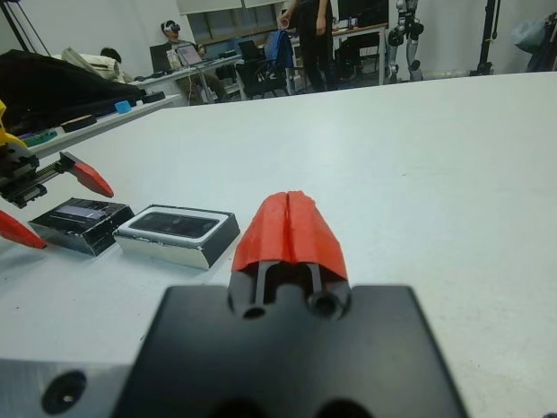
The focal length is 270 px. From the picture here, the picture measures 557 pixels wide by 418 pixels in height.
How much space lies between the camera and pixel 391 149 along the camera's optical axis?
0.334m

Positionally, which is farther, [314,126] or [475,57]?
[475,57]

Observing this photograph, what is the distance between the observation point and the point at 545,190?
0.679 feet

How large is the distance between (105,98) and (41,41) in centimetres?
185.8

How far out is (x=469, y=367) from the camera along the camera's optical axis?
0.112m

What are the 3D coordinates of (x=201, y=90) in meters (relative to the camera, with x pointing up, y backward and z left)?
(1.463, -3.413, 0.950)

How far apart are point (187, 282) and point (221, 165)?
0.764 feet

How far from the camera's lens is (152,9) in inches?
117.54

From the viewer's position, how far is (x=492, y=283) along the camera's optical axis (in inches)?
5.78

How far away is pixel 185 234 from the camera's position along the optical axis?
214 millimetres

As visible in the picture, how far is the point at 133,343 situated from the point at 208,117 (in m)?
0.651

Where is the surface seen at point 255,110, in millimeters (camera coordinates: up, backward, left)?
(243, -679, 57)

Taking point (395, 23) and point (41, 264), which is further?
point (395, 23)

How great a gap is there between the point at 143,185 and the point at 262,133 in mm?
222

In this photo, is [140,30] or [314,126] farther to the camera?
[140,30]

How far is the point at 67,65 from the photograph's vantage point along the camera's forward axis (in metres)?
1.107

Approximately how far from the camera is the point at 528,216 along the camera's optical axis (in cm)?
18.6
